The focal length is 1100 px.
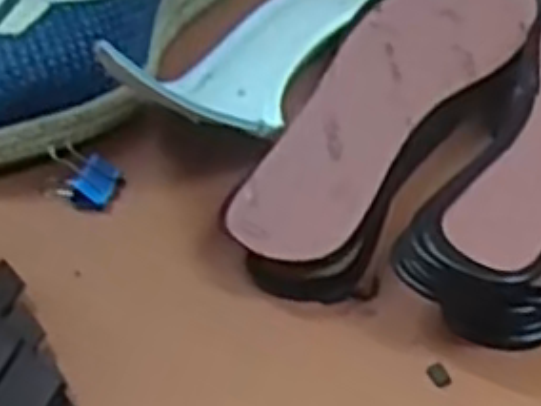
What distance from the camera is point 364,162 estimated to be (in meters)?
0.47

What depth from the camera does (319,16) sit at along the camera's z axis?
579mm

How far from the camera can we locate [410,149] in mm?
486

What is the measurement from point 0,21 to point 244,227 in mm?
155

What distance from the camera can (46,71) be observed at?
498 millimetres

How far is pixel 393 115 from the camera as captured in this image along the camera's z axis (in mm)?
496

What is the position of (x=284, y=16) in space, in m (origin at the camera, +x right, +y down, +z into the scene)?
(0.008, -0.097, 0.578)

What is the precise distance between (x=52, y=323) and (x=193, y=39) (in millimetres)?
208

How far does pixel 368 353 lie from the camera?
16.76 inches

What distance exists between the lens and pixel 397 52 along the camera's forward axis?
53.0 cm

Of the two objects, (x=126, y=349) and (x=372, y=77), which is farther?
(x=372, y=77)

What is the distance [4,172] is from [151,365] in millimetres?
136

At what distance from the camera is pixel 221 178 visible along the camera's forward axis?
50.3cm

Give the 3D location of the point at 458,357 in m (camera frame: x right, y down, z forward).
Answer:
(0.073, 0.060, 0.424)

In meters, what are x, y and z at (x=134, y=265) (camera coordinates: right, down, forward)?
(-0.054, 0.026, 0.462)

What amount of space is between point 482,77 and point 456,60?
0.060 feet

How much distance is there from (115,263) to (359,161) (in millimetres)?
109

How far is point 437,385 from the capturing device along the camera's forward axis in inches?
16.25

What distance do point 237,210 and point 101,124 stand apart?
9.8 centimetres

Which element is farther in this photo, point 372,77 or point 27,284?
point 372,77

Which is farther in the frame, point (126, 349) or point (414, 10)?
point (414, 10)
